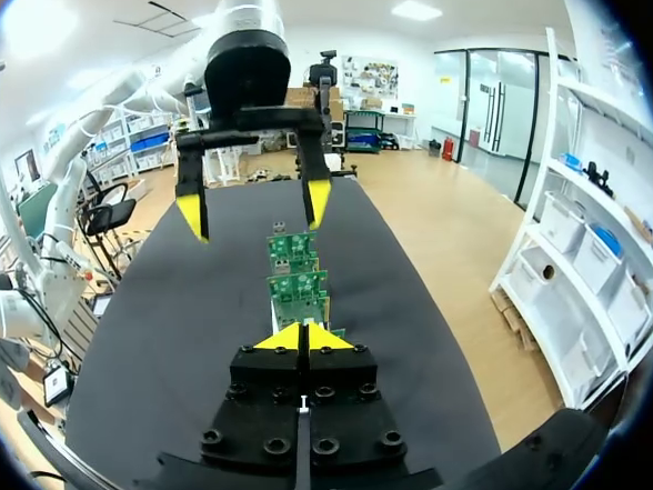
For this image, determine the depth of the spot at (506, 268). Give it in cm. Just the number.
118.8
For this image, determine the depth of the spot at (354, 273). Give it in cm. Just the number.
45.5
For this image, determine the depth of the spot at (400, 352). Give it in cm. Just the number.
31.6
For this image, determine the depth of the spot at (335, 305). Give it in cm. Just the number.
39.5
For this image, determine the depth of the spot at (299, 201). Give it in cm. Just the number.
69.7
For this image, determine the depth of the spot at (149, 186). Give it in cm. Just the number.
285.4
